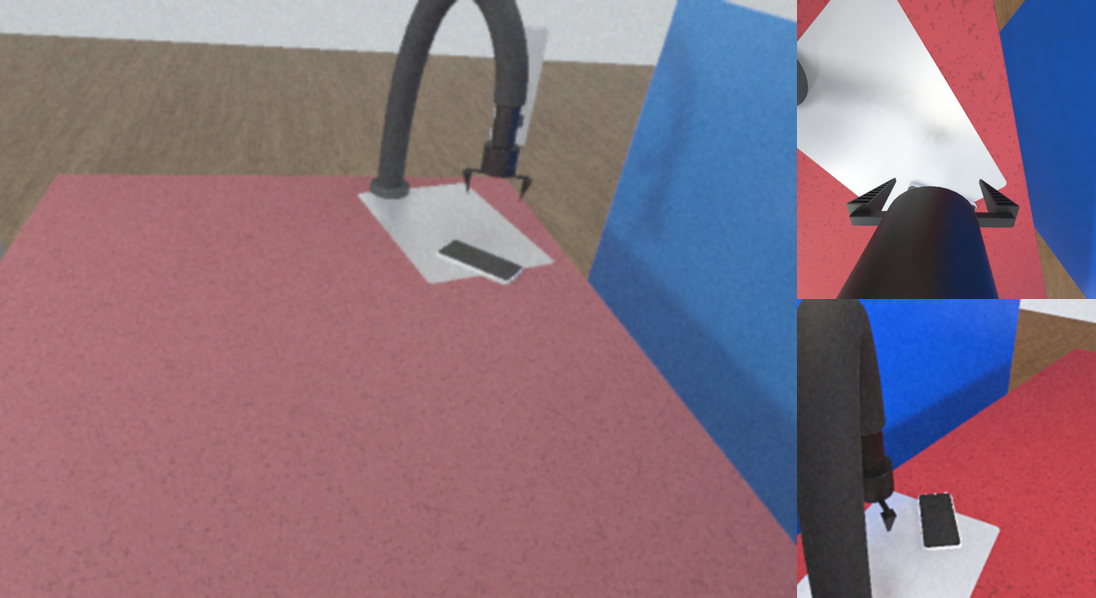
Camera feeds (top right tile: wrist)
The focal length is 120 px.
proximity winner the spot at (1093,67) vs the spot at (1066,136) - The spot at (1093,67).
further back: the spot at (1037,214) or the spot at (881,40) - The spot at (1037,214).
distance from camera to the spot at (935,106) - 7 in.
the spot at (1021,95) depth (from camera) - 26 in.
straight-line distance the spot at (881,40) to the spot at (1093,67) - 21 in.
the spot at (1037,214)–the spot at (883,169) distance - 54 in.
distance camera to the spot at (883,169) - 9 in.
